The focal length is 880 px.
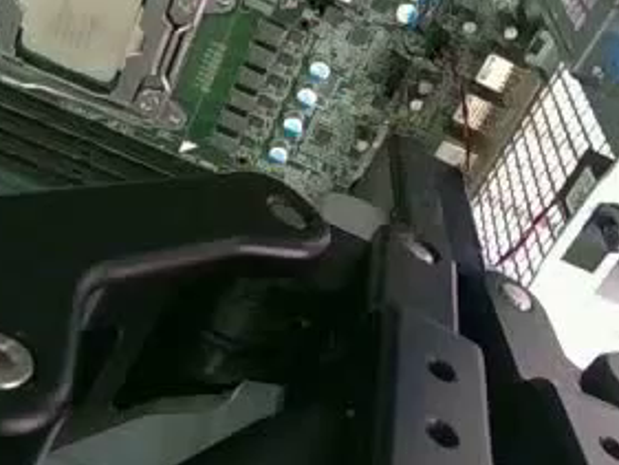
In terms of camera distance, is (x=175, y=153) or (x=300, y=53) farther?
(x=175, y=153)

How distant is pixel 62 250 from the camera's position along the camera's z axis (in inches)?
3.54

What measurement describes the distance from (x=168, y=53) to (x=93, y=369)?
10.54 inches

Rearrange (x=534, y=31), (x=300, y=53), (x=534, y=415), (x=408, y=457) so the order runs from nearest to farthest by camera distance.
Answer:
(x=408, y=457) → (x=534, y=415) → (x=534, y=31) → (x=300, y=53)

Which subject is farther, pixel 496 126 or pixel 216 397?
pixel 496 126

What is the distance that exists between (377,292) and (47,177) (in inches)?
11.99

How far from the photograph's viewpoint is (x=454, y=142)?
1.101ft

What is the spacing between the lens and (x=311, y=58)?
34.8 cm

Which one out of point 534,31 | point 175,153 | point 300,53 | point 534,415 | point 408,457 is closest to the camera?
point 408,457

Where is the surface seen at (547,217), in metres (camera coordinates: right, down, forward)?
(0.071, -0.005, 0.257)

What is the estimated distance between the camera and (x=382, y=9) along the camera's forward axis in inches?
13.22

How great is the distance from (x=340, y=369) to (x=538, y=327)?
3.4cm

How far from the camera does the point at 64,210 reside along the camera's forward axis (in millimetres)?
96

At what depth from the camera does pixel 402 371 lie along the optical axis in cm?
9.0

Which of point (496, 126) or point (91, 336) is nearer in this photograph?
point (91, 336)

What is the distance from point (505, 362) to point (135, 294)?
4.7 centimetres

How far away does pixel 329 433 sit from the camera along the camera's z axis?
91 millimetres

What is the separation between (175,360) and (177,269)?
0.01 metres

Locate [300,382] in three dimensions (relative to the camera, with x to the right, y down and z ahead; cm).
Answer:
(-0.1, 2.0, 11.4)

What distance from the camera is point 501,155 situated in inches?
12.71

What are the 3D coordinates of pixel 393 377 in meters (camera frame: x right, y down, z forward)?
(0.009, 0.015, 0.088)

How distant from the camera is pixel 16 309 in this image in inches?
3.15

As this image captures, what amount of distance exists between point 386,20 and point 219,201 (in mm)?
244
